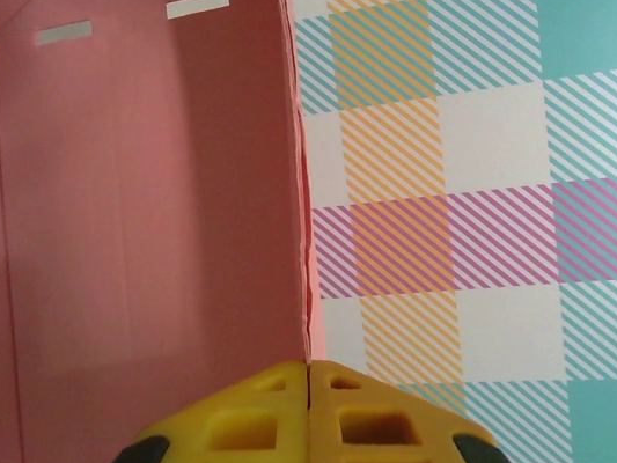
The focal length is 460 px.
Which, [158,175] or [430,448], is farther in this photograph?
[158,175]

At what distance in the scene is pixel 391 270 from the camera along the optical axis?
0.422m

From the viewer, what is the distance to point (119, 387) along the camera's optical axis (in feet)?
0.496

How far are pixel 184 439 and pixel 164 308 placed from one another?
0.087 meters

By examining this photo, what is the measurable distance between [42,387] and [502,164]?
0.369m

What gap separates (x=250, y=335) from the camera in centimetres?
13.8

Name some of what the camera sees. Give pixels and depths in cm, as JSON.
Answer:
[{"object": "raised pink wall", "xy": [145, 227], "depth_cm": 14.5}]

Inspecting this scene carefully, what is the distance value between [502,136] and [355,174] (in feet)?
0.427

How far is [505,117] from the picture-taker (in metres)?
0.387

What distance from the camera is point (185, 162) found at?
141 mm

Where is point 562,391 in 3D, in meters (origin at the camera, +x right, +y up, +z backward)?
(0.225, -0.142, -0.408)

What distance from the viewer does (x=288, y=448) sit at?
0.062 meters

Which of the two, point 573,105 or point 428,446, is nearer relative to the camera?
point 428,446

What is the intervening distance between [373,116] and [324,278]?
0.514ft

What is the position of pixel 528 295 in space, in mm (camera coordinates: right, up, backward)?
(194, -56, -403)

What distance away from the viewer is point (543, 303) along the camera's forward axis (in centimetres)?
40.1

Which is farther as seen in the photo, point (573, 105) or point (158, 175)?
point (573, 105)

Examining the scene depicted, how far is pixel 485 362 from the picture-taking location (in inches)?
16.44
